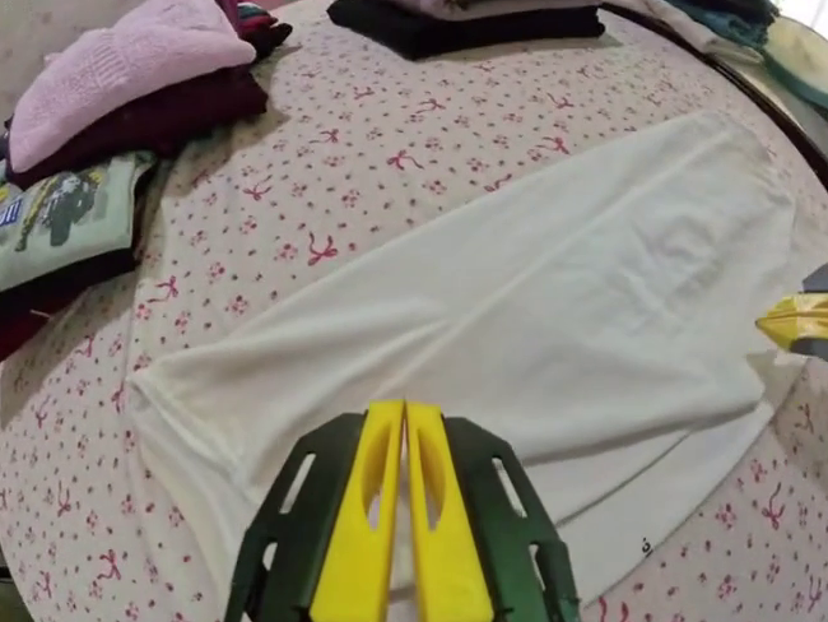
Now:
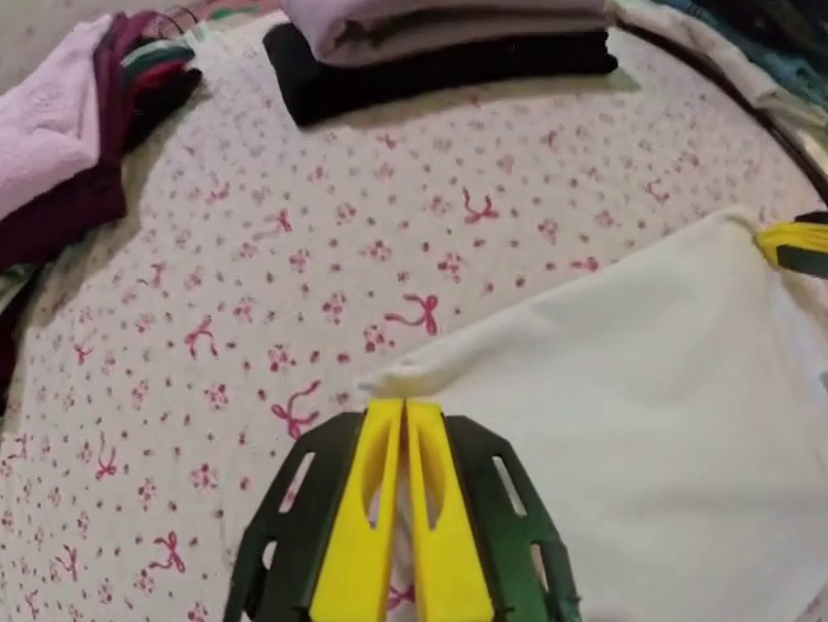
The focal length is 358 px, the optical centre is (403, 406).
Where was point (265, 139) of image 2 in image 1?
[383, 68]
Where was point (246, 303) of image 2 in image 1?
[433, 143]
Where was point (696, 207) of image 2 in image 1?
[679, 110]
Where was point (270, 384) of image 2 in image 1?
[477, 178]
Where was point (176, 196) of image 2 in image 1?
[317, 99]
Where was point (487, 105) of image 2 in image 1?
[535, 55]
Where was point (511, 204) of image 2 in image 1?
[578, 103]
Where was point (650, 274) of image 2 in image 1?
[668, 133]
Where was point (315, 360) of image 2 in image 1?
[503, 166]
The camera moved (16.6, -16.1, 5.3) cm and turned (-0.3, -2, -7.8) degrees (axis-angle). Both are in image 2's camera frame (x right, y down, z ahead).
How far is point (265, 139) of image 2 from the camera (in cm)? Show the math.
Match in image 1: (383, 68)
Lens distortion: too large to triangulate
Depth by eye ~ 25.7 cm
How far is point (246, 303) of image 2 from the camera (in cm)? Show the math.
Match in image 1: (433, 143)
Lens distortion: too large to triangulate
Depth by eye ~ 21.0 cm
